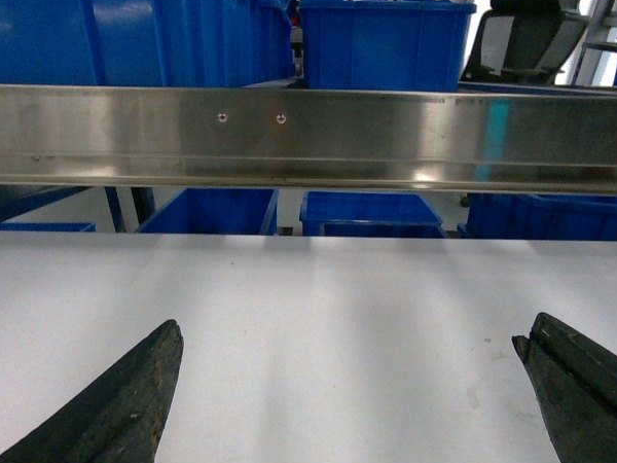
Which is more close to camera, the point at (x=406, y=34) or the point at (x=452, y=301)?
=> point at (x=452, y=301)
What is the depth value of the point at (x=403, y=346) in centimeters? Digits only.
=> 36
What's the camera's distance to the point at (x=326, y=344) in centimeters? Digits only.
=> 36
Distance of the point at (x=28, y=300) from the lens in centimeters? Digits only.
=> 41
